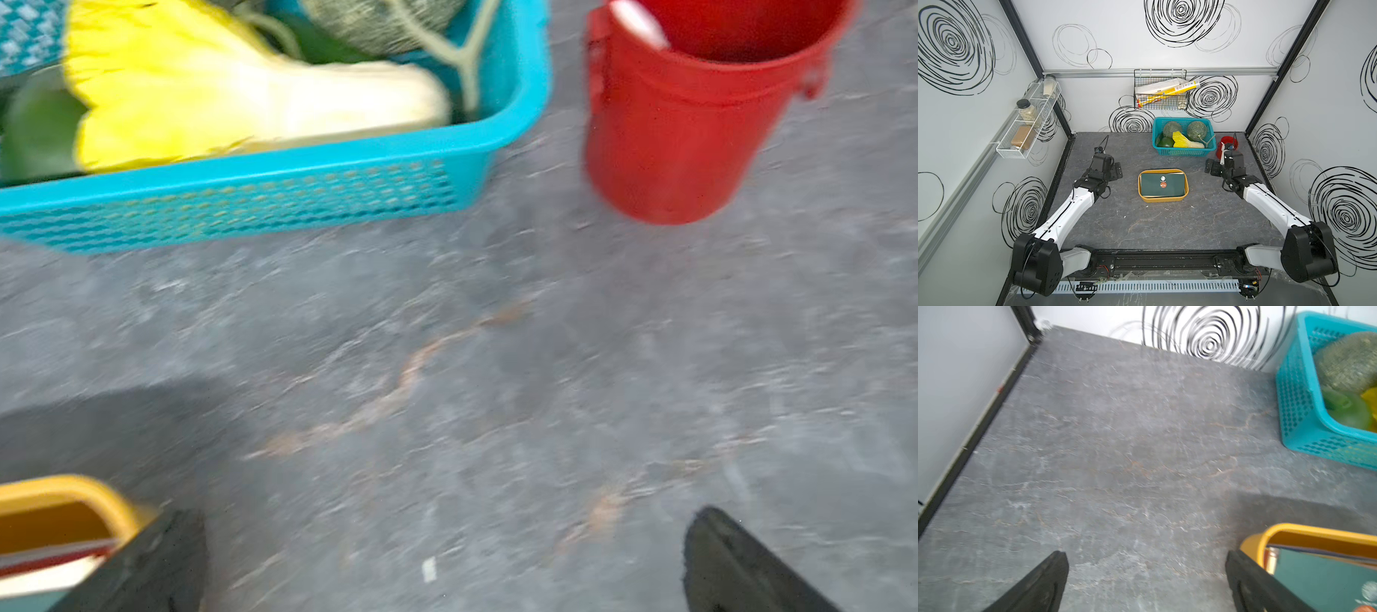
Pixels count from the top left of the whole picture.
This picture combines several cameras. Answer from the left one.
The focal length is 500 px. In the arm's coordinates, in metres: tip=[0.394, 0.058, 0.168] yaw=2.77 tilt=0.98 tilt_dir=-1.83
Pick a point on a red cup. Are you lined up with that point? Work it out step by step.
Red cup: pixel (688, 143)
Going straight down, the gripper lands at: (501, 543)
Error right in the picture ≈ 0.098 m
Error up in the picture ≈ 0.152 m
Picture right, in the arm's axes = (cos(yaw), sin(yaw)) = (cos(2.77), sin(2.77)) = (-0.932, 0.363)
Picture up, in the arm's axes = (-sin(yaw), cos(yaw)) = (-0.363, -0.932)
Move = error right × picture right + error up × picture up = 0.098 × (-0.932, 0.363) + 0.152 × (-0.363, -0.932) = (-0.147, -0.106) m
New position = tip + move = (0.394, 0.058) + (-0.147, -0.106) = (0.247, -0.048) m
Distance to move = √((-0.147)² + (-0.106)²) = 0.181 m
Lined up (within 0.02 m)? 0.181 ≥ 0.02, so no
